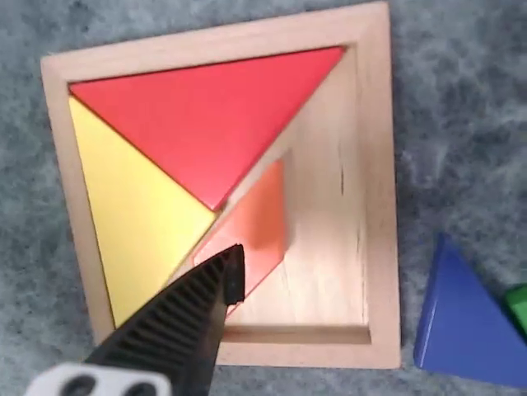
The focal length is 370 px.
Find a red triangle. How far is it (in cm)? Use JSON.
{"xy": [207, 115], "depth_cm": 13.3}
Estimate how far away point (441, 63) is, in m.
0.119
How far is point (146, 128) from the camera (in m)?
0.139
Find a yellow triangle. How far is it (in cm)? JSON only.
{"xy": [136, 223], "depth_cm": 14.8}
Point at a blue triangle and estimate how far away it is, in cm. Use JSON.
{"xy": [465, 331], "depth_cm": 12.7}
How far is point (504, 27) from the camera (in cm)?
11.3
